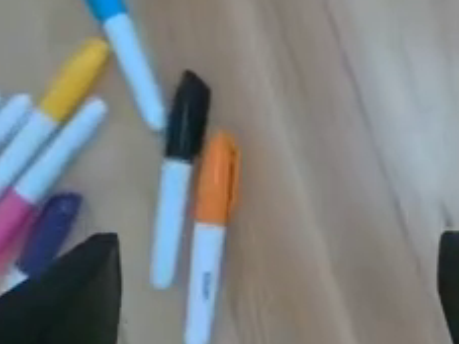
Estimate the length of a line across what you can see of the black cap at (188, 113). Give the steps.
Physical size ≈ 3.5 cm
Edges: (180, 158), (196, 74)
Size in the image = √((196 − 180)² + (158 − 74)²) = 86 px
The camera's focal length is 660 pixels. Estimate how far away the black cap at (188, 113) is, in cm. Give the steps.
Depth = focal length × physical size / size in the image = 660 × 3.5 / 86 = 26.9 cm
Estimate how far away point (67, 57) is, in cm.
28.3
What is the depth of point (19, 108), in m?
0.274
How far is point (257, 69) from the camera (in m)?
0.277
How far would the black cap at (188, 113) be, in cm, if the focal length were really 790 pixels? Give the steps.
Depth = focal length × physical size / size in the image = 790 × 3.5 / 86 = 32.2 cm
